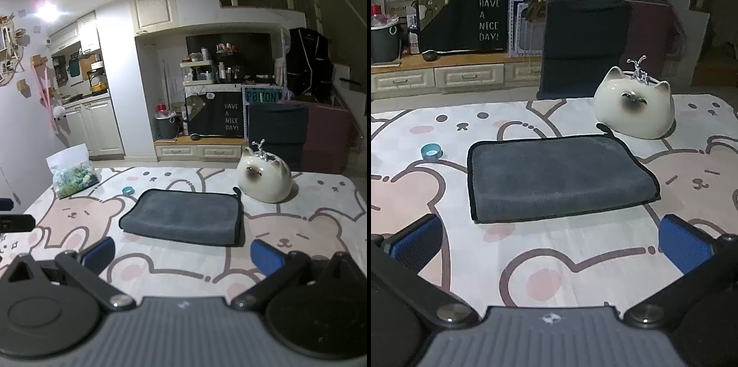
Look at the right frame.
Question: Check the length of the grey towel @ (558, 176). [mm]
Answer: 304 mm

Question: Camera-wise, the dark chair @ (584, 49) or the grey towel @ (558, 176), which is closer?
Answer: The grey towel

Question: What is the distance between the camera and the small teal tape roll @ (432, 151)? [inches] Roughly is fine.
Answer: 23 in

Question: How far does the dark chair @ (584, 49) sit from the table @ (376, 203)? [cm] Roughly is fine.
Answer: 112 cm

